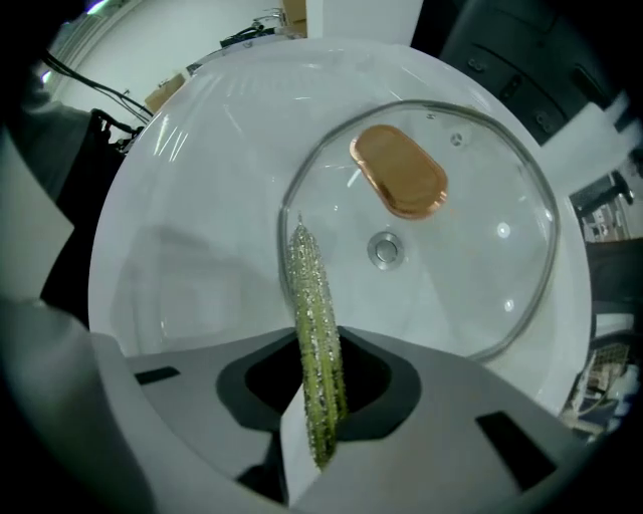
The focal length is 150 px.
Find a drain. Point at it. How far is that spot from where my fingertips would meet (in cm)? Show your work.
Where the fingertips would meet: pixel (311, 324), depth ≈ 10.7 cm
Drain: pixel (385, 249), depth ≈ 22.4 cm
Ahead = object depth − fingertip depth = 22.4 − 10.7 = 11.7 cm
Right of the fingertips ≈ 10.6 cm
Down from the fingertips ≈ -5.9 cm
Total distance = √(ahead² + right² + down²) = √(11.7² + 10.6² + (-5.9)²) = 16.9 cm
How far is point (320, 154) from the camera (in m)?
0.20
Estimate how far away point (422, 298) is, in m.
0.21
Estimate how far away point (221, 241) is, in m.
0.19
